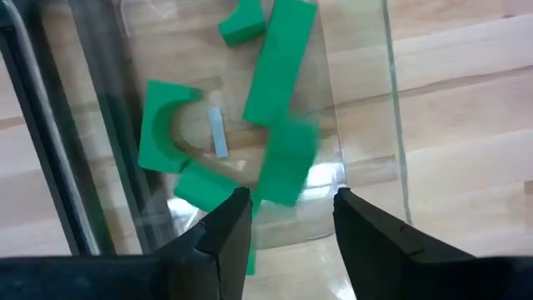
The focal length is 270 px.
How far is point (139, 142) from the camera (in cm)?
20.0
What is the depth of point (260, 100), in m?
0.192
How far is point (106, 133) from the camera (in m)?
0.215
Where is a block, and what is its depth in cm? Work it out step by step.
Pixel: (293, 17)
Edges: (259, 56), (299, 68)
Apparent size = √((299 − 259)² + (68 − 56)²) = 42 px
True size ≈ 2.9 cm
Depth = focal length × true size ÷ apparent size = 270 × 2.9 ÷ 42 = 18.6 cm
